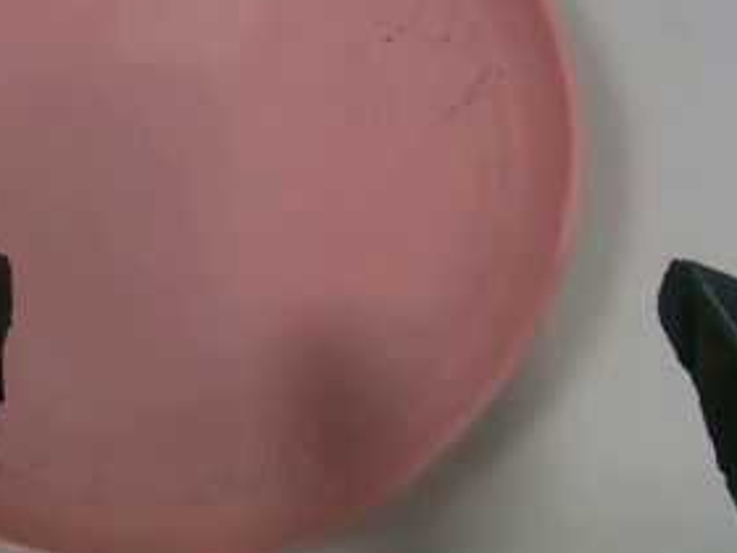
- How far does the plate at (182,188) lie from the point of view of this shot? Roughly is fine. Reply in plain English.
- The estimated depth of the plate at (182,188) from the camera is 22 cm.
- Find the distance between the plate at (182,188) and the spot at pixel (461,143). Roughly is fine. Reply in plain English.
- The estimated distance from the spot at pixel (461,143) to the plate at (182,188) is 7 cm.
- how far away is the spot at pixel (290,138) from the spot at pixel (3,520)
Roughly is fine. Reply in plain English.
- The Euclidean distance from the spot at pixel (3,520) to the spot at pixel (290,138) measures 11 cm.
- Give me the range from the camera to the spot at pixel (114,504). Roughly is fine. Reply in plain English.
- In camera coordinates, the spot at pixel (114,504) has a depth of 19 cm.
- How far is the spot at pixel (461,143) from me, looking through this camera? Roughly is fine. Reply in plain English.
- The spot at pixel (461,143) sits 21 cm from the camera.
